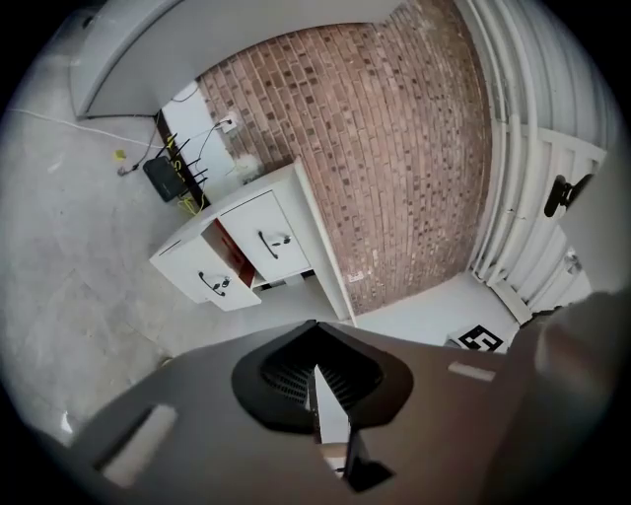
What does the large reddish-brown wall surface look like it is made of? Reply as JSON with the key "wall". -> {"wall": "brick"}
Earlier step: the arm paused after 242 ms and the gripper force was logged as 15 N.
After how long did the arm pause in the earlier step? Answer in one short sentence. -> The arm paused after 242 ms.
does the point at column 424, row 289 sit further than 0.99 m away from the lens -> yes
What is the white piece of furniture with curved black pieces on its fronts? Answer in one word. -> Cabinet
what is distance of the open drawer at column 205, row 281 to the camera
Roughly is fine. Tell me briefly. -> 0.4 m or so.
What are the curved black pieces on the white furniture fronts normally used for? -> They are handles used for pulling the fronts open and pushing them closed.
